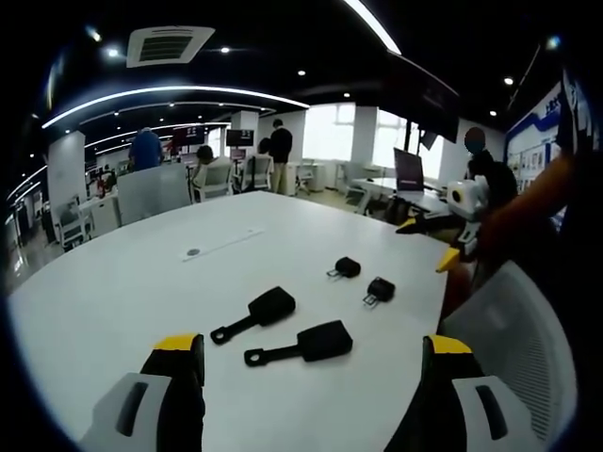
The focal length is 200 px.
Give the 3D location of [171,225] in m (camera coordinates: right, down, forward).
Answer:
(-0.579, -0.067, 0.677)

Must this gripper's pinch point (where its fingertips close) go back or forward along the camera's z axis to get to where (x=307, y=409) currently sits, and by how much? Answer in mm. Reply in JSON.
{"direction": "forward", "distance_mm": 63}

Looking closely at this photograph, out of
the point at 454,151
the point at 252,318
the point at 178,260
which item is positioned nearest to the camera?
the point at 252,318

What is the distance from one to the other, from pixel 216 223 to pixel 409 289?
0.687 m

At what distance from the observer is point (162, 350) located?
0.207 ft

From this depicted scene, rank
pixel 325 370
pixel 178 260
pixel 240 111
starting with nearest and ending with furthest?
pixel 325 370
pixel 178 260
pixel 240 111

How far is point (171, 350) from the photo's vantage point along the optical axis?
6.6cm

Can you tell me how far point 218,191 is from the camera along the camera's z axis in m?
2.374

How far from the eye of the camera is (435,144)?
9.998 feet

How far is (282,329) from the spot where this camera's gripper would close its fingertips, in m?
0.209

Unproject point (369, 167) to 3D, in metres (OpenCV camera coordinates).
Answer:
(1.265, -1.601, 3.937)

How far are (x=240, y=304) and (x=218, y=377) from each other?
154mm

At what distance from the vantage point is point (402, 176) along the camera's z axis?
87.3cm

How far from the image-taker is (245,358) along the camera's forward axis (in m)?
0.239

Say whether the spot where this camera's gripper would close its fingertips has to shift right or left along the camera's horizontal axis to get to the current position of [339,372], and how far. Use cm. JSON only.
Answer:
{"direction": "right", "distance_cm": 3.6}

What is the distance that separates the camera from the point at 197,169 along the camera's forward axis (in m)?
2.211

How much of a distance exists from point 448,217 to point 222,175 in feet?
8.458

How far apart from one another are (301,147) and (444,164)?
12.236 ft

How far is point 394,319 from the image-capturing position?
1.065ft

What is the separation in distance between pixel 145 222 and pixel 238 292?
2.433 ft

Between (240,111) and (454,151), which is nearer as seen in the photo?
(454,151)

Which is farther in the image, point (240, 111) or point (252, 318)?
point (240, 111)

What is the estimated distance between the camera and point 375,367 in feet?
0.773

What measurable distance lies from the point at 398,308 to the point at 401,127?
14.491 feet

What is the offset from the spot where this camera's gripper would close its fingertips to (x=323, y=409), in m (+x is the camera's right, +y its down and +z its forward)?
(0.012, 0.146, 0.064)

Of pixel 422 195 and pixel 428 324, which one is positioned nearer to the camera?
pixel 428 324

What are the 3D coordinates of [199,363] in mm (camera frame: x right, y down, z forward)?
(-55, 60, 74)
